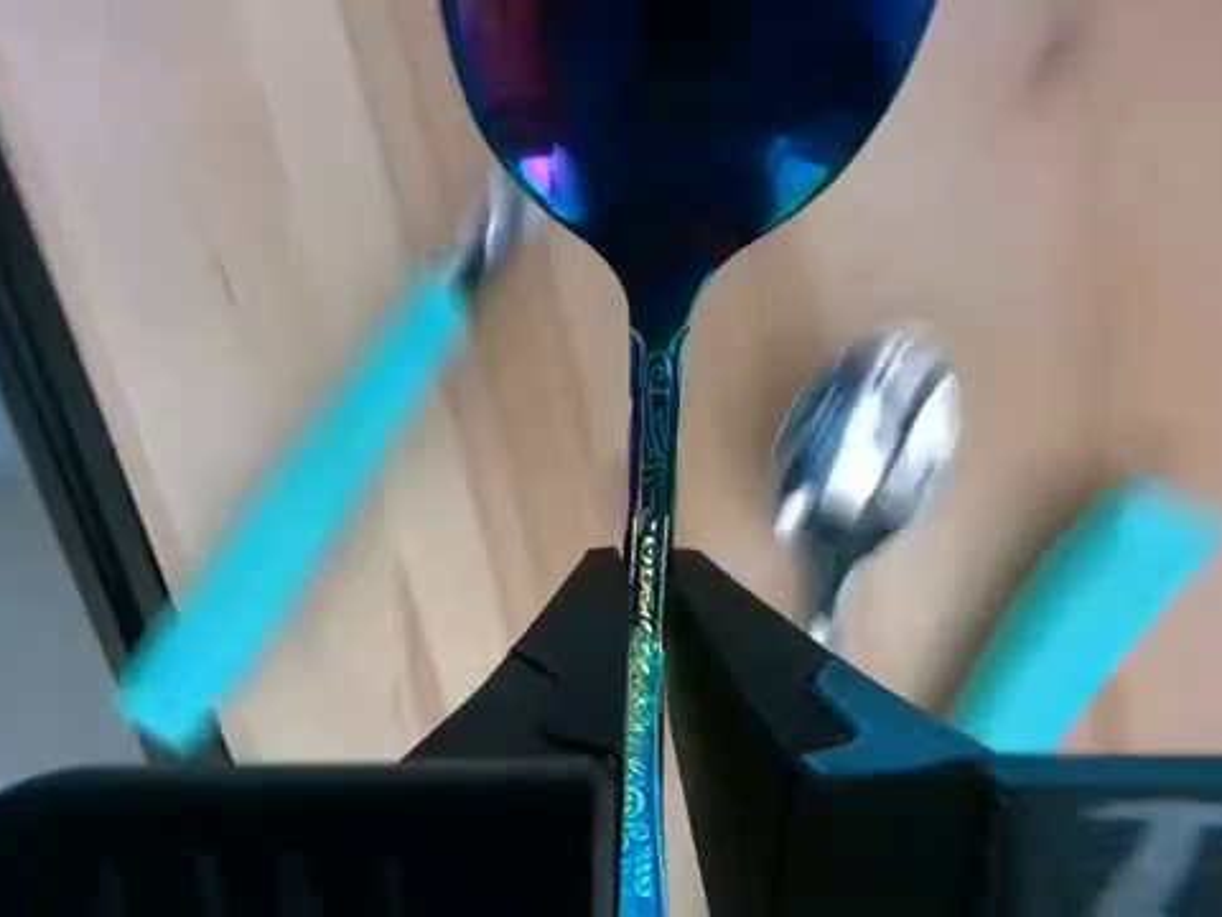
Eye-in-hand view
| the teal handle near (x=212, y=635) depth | 0.156 m |
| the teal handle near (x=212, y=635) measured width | 0.017 m |
